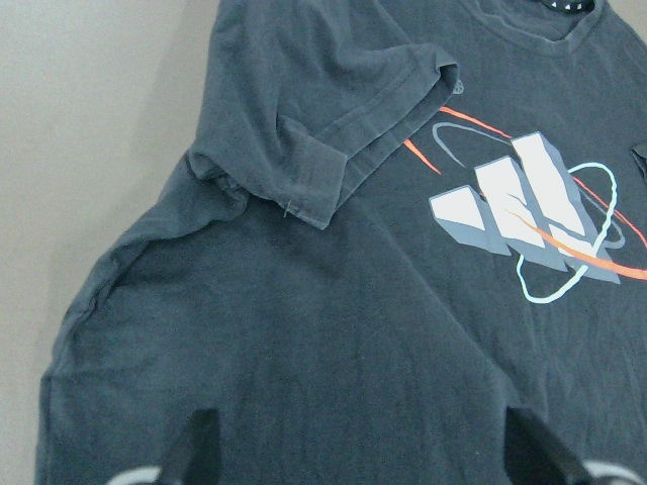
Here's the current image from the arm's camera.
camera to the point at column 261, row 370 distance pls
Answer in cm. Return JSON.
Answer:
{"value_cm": 22.7}
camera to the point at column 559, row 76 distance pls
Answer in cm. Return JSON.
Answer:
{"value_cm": 41.1}
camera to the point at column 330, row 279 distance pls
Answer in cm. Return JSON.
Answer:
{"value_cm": 25.9}
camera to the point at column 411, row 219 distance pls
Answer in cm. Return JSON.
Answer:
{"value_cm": 29.8}
